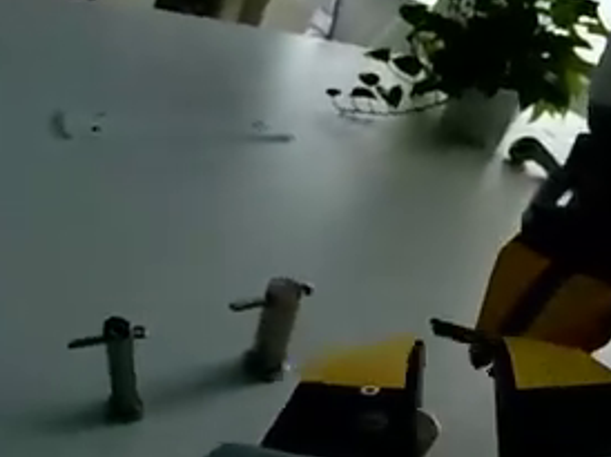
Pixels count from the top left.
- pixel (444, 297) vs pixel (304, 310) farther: pixel (444, 297)
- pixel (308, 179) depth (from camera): 52 centimetres
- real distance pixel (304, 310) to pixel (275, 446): 26 centimetres
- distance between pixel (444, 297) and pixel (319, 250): 11 centimetres
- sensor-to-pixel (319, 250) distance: 41 centimetres
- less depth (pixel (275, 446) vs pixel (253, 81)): pixel (275, 446)
